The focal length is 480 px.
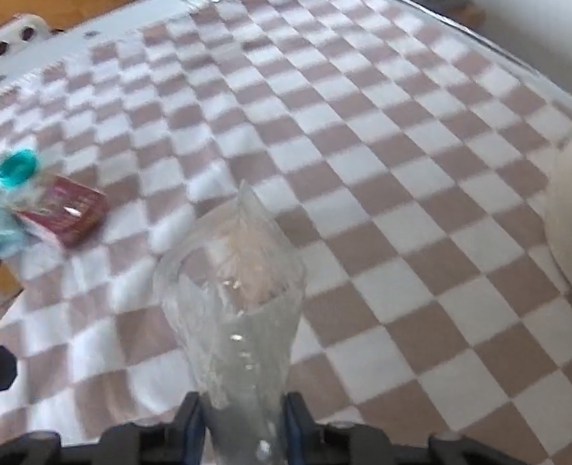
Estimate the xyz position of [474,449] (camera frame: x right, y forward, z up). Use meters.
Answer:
(0.037, 0.081, -0.040)

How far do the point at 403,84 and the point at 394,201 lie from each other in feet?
0.566

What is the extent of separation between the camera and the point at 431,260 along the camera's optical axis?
306mm

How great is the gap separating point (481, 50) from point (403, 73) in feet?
0.350

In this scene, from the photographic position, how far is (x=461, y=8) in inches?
46.25

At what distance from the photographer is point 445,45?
19.94 inches

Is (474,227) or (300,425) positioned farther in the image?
(474,227)

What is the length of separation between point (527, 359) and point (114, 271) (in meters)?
0.281

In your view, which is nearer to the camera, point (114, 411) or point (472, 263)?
point (114, 411)

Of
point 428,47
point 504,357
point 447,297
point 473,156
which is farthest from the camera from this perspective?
point 428,47

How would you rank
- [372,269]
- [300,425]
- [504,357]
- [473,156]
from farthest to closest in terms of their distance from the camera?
[473,156]
[372,269]
[504,357]
[300,425]

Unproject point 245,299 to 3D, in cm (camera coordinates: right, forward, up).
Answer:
(-1.0, 12.1, -1.7)

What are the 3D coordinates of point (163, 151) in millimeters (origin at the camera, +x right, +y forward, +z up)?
(-111, 435, 76)

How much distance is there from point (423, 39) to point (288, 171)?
0.273m

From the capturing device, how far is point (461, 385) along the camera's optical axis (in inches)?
9.57

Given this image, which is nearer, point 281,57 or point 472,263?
point 472,263

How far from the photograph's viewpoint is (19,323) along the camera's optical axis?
314 mm

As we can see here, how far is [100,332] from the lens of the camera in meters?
0.299

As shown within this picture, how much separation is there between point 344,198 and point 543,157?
175 mm

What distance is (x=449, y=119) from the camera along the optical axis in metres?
0.410

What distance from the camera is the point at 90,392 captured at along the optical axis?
267mm

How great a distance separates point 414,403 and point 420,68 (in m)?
0.361

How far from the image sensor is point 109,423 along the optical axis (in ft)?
0.825
